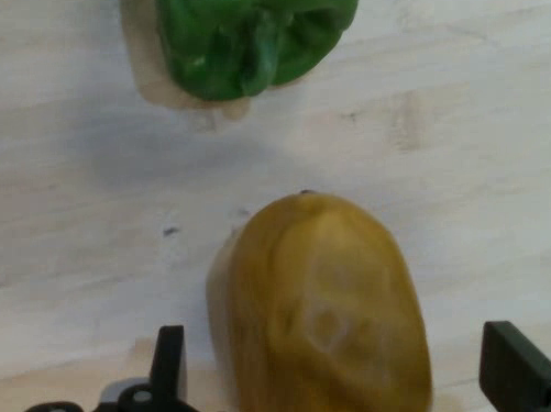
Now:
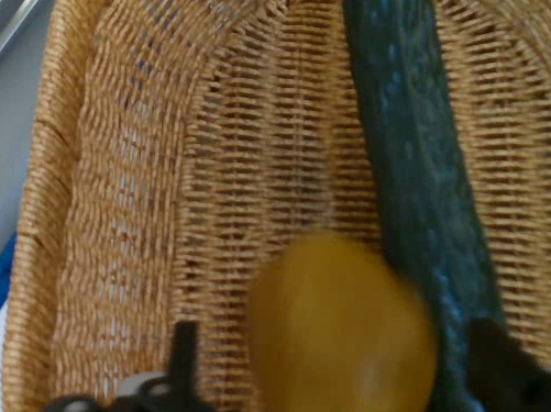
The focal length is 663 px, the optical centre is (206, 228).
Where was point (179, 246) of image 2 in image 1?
out of view
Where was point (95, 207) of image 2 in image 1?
out of view
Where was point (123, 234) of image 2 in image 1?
out of view
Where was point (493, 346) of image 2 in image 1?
on the gripper
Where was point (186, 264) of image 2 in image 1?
out of view
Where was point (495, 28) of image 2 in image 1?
out of view
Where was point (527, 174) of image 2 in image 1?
out of view
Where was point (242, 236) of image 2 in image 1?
out of view
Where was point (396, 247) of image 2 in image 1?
out of view
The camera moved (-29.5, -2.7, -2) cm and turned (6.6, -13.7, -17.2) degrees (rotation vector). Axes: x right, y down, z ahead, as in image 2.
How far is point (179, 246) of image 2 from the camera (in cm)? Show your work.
Match in image 1: out of view, so can't triangulate
Estimated depth ≈ 28.4 cm
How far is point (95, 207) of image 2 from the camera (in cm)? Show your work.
Match in image 1: out of view, so can't triangulate
Estimated depth ≈ 26.2 cm
